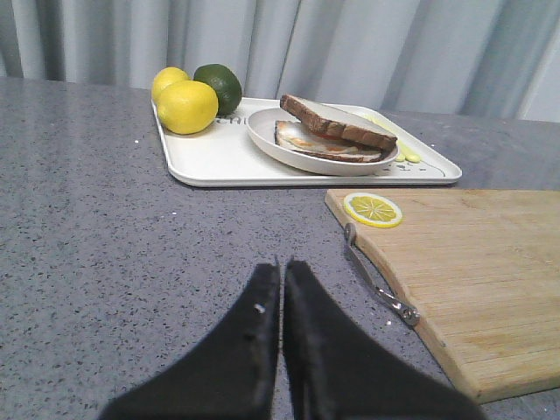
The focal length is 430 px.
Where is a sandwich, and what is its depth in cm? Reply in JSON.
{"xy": [327, 131], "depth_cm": 48.3}
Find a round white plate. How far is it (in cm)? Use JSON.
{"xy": [261, 122], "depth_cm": 58.8}
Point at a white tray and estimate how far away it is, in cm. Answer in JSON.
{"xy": [219, 157], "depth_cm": 49.9}
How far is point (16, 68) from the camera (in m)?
0.63
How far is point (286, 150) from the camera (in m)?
0.47
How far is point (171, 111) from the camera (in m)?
0.50
